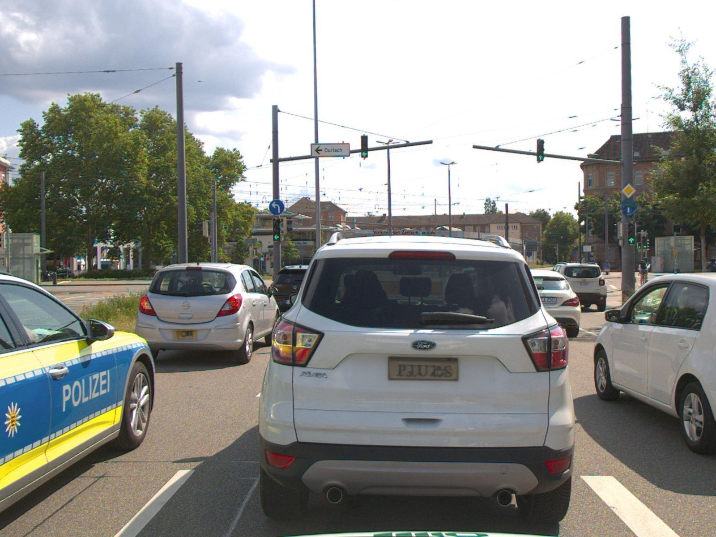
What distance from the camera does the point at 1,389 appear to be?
4005 millimetres

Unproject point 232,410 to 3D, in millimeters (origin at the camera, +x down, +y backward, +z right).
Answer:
(1405, -7570, -1292)

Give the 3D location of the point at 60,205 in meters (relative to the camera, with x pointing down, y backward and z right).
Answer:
(-6.56, -80.89, -32.60)

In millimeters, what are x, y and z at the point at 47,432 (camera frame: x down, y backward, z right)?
(905, -4298, -1801)

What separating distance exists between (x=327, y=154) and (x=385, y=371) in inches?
969

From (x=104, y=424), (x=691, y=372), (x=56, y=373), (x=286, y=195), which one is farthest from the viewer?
(x=286, y=195)

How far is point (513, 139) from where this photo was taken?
98.7 feet

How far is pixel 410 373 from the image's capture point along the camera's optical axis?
12.1ft

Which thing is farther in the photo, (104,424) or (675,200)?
(675,200)

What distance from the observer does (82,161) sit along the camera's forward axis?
8050 centimetres

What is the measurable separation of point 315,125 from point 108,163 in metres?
48.9

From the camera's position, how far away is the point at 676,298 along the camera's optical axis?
6.68 meters

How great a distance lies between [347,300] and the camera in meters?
3.88

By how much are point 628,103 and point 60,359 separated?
89.9 ft

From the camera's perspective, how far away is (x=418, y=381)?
3.56 meters

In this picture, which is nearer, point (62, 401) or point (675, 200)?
point (62, 401)

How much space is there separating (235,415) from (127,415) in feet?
5.87

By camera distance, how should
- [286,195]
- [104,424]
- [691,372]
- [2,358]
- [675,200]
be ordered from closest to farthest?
[2,358] < [104,424] < [691,372] < [675,200] < [286,195]

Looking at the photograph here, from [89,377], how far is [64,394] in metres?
0.40

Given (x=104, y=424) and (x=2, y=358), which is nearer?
(x=2, y=358)

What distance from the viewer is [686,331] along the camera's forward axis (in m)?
6.36

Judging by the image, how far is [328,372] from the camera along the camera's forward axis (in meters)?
3.67

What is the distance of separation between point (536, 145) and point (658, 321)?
21514mm
